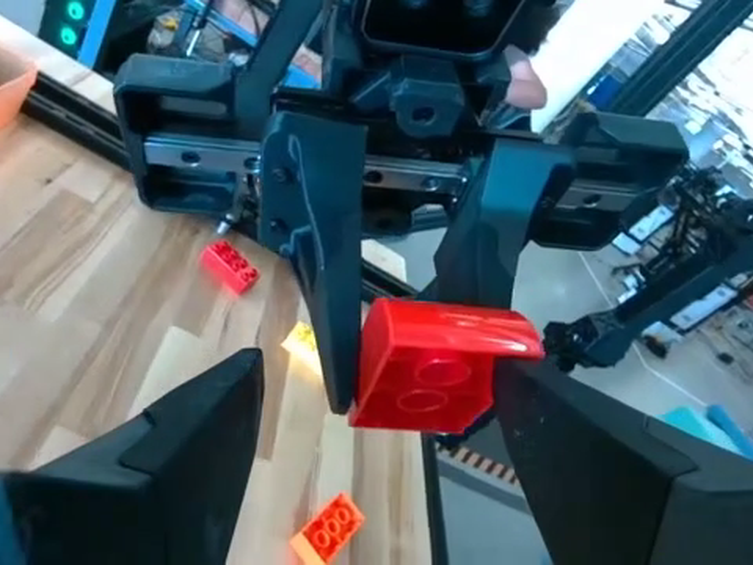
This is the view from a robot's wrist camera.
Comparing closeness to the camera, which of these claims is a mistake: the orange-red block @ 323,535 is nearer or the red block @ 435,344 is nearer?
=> the orange-red block is nearer
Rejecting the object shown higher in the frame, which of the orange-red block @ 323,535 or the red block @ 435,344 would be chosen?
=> the orange-red block
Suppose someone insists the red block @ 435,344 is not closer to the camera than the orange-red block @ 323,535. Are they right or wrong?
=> wrong
